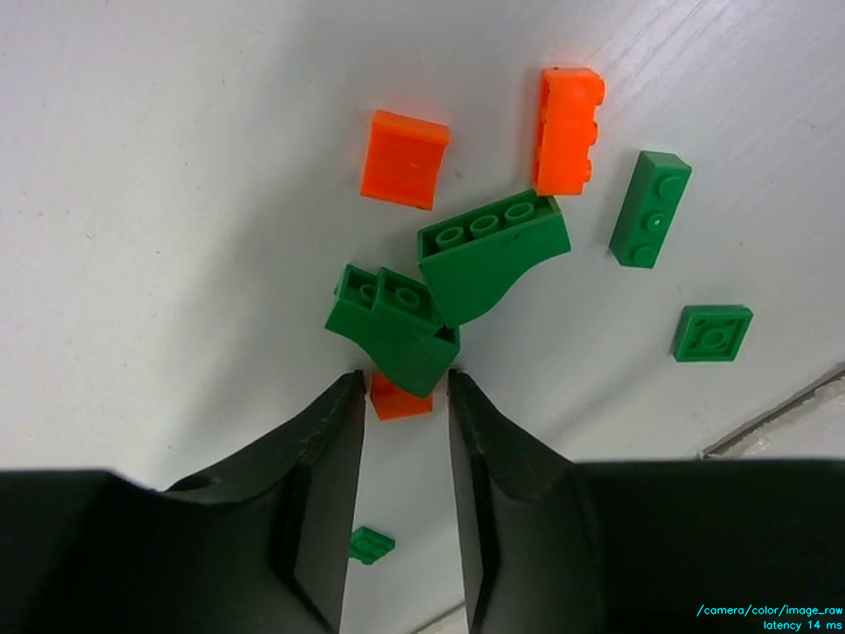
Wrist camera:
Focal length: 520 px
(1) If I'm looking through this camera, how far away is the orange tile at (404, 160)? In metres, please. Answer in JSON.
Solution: {"result_m": 0.107}
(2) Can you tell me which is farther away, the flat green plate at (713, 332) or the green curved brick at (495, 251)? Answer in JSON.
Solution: {"result": "flat green plate"}
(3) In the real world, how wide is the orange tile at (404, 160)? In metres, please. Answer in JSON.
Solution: {"result_m": 0.016}
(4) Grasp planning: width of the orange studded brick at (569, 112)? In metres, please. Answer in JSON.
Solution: {"result_m": 0.012}
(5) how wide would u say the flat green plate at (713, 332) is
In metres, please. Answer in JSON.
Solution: {"result_m": 0.017}
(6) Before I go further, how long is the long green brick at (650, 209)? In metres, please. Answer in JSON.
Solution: {"result_m": 0.025}
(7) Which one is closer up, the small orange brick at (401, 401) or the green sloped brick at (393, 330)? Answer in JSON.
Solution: {"result": "green sloped brick"}
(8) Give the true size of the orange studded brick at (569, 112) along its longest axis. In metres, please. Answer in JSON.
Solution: {"result_m": 0.024}
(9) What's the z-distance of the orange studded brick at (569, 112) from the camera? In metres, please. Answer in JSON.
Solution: {"result_m": 0.101}
